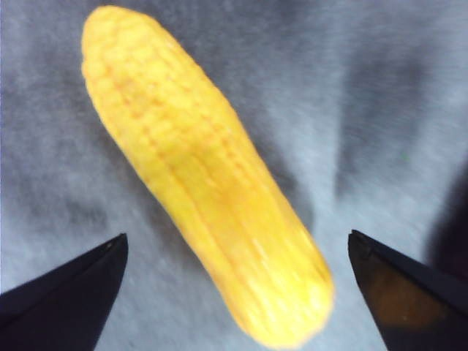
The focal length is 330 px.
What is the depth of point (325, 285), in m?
0.115
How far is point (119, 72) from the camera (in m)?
0.104
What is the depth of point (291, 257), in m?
0.110
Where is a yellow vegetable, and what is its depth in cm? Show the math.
Location: (179, 131)
Edge pixels: (161, 202), (250, 142)
Apparent size = √((250 - 161)² + (202 - 142)²) = 107 px
Physical size ≈ 3.7 cm
Depth = focal length × physical size / apparent size = 330 × 3.7 / 107 = 11.4 cm
